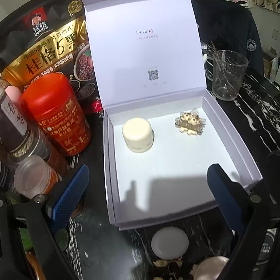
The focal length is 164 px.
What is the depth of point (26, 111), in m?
0.213
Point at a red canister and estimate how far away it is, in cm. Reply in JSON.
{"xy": [58, 113], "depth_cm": 24.0}
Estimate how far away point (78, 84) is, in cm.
32.5
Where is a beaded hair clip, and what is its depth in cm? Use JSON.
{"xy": [190, 123], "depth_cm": 30.0}
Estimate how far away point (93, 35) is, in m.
0.280
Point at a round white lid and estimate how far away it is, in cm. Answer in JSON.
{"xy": [170, 242], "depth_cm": 16.4}
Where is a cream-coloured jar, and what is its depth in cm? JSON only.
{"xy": [137, 138], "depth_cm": 27.7}
